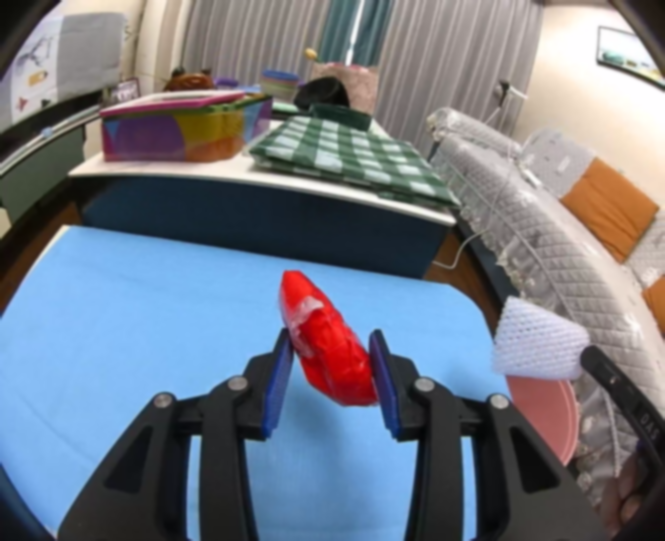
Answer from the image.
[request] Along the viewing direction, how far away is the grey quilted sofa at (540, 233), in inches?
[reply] 23.6 in or so.
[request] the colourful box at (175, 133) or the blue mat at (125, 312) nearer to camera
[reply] It looks like the blue mat is nearer.
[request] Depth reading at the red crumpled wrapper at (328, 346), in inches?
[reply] It's about 4.0 in away.
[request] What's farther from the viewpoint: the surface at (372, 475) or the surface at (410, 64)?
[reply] The surface at (410, 64) lies farther out.
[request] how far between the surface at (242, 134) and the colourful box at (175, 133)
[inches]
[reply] I get 3.9 in.
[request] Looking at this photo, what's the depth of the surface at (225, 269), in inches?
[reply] The depth is 11.3 in.
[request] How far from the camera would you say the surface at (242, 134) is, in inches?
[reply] About 12.1 in from the camera.
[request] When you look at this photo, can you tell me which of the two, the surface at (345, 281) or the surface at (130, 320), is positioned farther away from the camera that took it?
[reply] The more distant is the surface at (345, 281).
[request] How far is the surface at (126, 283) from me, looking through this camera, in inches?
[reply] Approximately 9.2 in.
